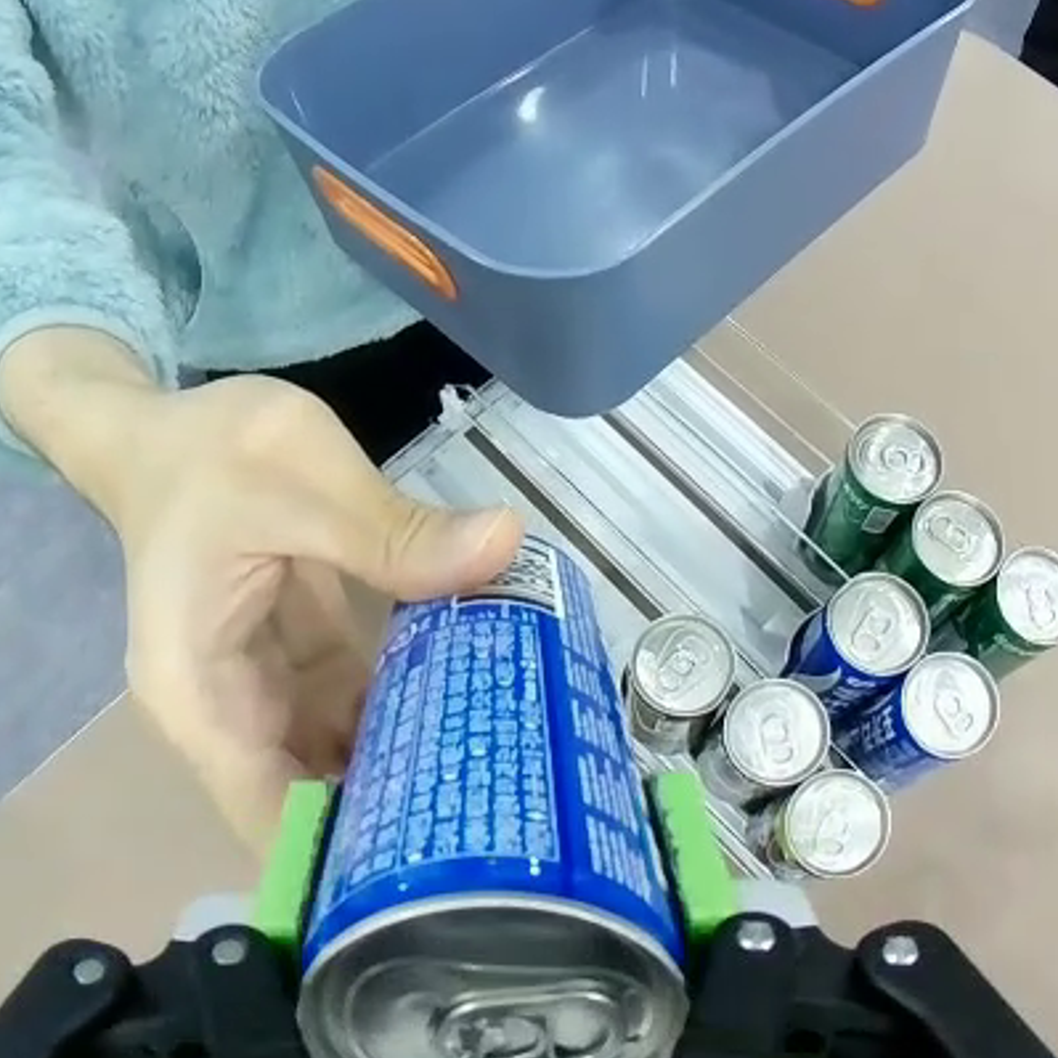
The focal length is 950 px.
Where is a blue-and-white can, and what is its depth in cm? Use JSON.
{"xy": [497, 985], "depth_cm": 10.0}
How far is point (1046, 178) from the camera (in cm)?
70.7
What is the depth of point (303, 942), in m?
0.106
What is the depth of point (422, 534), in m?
0.189
